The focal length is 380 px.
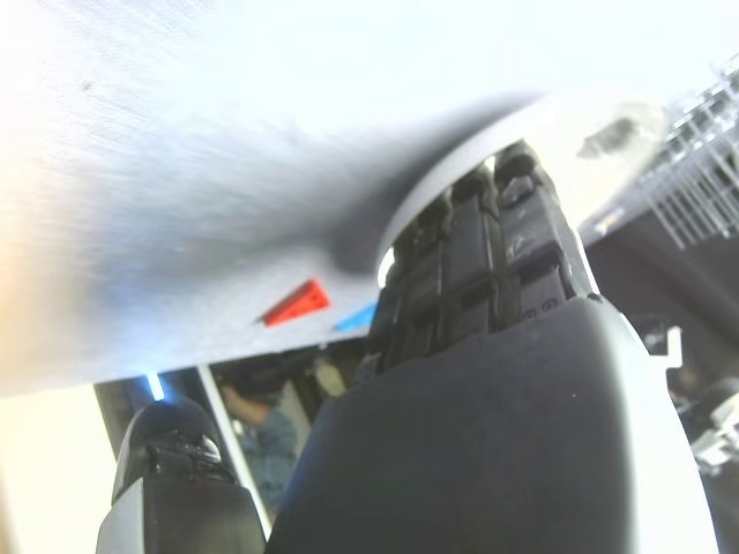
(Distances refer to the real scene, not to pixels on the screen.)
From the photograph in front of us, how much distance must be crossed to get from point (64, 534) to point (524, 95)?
0.549 metres

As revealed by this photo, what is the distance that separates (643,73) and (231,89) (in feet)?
0.762

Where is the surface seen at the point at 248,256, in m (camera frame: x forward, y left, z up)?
(0.185, 0.071, 0.019)

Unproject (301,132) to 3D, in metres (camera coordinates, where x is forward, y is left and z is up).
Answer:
(0.129, 0.032, 0.055)

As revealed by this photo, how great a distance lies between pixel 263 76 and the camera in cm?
10.4

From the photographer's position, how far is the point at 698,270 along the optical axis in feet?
2.700

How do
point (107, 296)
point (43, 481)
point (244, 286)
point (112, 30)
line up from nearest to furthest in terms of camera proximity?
point (112, 30) → point (107, 296) → point (244, 286) → point (43, 481)

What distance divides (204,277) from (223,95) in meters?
0.103

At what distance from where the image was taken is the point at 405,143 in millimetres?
166

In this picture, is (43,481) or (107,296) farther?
(43,481)

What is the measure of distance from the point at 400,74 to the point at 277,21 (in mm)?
48

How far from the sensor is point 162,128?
101 mm

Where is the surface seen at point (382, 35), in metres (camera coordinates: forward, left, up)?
(0.111, 0.003, 0.076)

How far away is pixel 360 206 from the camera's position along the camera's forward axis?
196 millimetres

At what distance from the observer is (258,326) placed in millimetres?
281

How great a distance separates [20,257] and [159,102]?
69mm

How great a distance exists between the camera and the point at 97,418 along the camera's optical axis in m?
0.434

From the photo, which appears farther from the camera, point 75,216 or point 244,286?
point 244,286

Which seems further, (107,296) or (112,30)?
(107,296)

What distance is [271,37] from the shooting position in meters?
0.095

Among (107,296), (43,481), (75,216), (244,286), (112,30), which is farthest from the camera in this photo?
(43,481)

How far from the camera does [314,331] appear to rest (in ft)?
1.237

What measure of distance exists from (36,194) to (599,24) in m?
0.210
